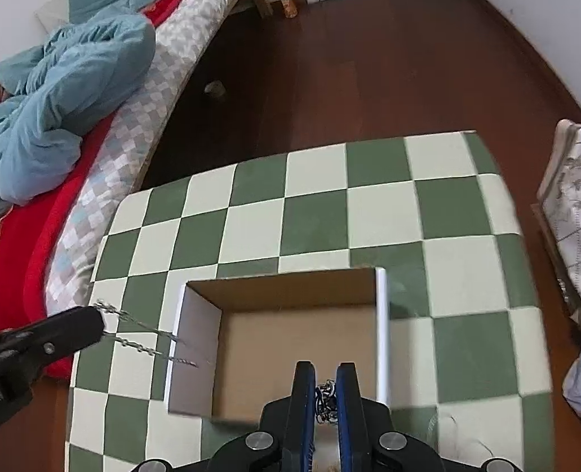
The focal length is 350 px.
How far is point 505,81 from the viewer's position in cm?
103.1

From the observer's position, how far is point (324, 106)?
3.942 feet

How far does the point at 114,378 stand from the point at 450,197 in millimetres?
451

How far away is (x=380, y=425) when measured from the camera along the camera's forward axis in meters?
0.08

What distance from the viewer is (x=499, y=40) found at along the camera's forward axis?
1180mm

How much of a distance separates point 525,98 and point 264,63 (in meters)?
1.14

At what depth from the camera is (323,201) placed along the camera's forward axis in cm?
39.7

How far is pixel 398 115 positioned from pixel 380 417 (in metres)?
1.14

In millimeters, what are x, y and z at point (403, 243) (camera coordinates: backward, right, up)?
(-338, 114, -6)

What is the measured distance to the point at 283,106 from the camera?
4.191 ft

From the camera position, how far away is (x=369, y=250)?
0.34 m

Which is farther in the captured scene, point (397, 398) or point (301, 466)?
point (397, 398)

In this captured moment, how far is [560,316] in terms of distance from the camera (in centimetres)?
59.6

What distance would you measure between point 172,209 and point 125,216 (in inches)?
3.98

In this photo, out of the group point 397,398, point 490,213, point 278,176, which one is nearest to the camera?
point 397,398

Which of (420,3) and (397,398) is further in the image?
(420,3)

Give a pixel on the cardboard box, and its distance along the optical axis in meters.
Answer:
(380,328), 0.231 meters

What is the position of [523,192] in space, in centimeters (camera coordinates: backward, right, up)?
(-78.7, 62.4, 13.9)
